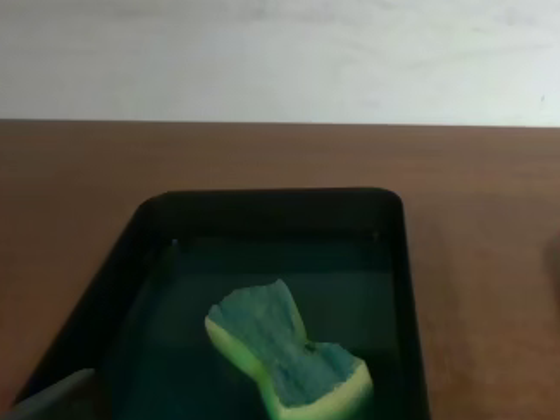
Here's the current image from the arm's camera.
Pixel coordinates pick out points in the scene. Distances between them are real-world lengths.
The distance from the point at <381, 288> to the point at <510, 348> is 93mm.
The estimated depth of the point at <381, 288> from the camera is 372mm.
Looking through the camera, the point at <47, 190> is about 542mm away.
As the crow flies, the point at <448, 195> to the point at <247, 408> is 263mm.
The point at <448, 195> lies at roughly 473mm from the camera.
Measured from the camera, the farther of the point at <510, 348> and the point at <209, 217> is the point at <209, 217>.
The z-distance from the camera to the point at <247, 408> is 303mm.
A straight line from the point at <47, 190> to the point at <192, 346> would be 266mm long.
